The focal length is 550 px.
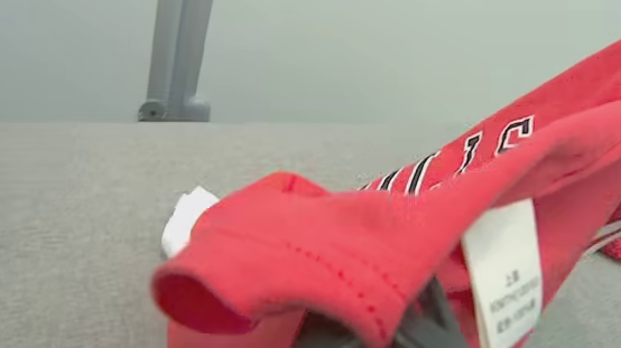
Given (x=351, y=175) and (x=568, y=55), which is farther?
(x=568, y=55)

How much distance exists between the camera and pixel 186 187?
1.375 ft

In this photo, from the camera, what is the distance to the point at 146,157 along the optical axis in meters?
0.443

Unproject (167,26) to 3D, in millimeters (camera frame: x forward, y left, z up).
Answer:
(754, 188, 195)

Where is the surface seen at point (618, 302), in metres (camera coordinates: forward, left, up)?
(0.472, -0.282, -0.118)

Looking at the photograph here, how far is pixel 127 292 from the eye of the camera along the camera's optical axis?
0.317 metres

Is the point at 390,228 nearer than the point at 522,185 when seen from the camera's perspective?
Yes

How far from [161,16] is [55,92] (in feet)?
0.552

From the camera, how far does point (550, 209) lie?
14.0 cm

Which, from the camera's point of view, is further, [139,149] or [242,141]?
[242,141]

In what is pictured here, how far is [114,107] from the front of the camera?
78.4 centimetres

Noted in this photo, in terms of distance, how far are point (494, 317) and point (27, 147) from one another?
395mm

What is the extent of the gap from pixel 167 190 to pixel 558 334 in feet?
1.049

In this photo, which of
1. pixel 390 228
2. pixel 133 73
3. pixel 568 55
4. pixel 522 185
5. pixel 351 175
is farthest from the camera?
pixel 568 55

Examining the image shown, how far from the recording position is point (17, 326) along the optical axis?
0.920 ft

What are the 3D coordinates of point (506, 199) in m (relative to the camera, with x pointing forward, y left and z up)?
(0.118, -0.043, -0.006)

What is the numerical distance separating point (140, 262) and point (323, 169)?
21.0 cm

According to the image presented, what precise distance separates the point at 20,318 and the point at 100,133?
0.693ft

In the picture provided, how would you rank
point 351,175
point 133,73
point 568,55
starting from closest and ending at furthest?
point 351,175
point 133,73
point 568,55

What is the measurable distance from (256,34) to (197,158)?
1.360ft

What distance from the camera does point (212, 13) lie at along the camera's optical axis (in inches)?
30.82

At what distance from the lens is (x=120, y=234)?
356 millimetres

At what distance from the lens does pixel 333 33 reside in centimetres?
88.6
